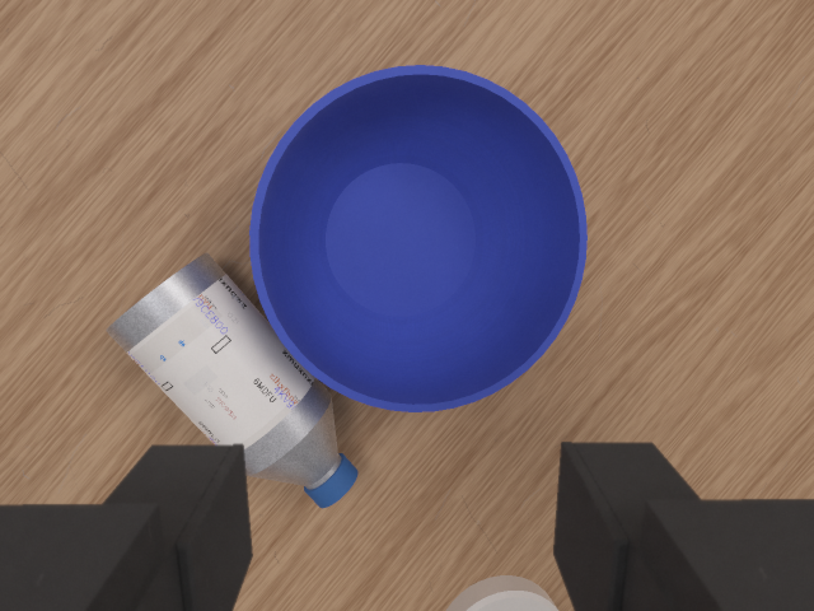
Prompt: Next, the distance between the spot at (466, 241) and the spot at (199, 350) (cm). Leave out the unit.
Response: 17

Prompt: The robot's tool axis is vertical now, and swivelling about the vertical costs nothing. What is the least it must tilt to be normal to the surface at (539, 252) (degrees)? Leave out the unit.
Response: 68

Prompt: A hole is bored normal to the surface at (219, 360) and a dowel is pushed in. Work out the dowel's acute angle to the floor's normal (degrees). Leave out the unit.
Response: 12

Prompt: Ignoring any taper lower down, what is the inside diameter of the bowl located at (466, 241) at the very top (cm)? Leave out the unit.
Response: 16

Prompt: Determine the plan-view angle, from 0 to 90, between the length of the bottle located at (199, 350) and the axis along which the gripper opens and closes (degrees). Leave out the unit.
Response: 52

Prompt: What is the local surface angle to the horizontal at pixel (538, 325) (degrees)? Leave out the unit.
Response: 85

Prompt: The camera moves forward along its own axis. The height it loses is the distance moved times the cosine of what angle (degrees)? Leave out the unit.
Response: 13

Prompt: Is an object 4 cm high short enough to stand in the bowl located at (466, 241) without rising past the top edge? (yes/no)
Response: Yes.

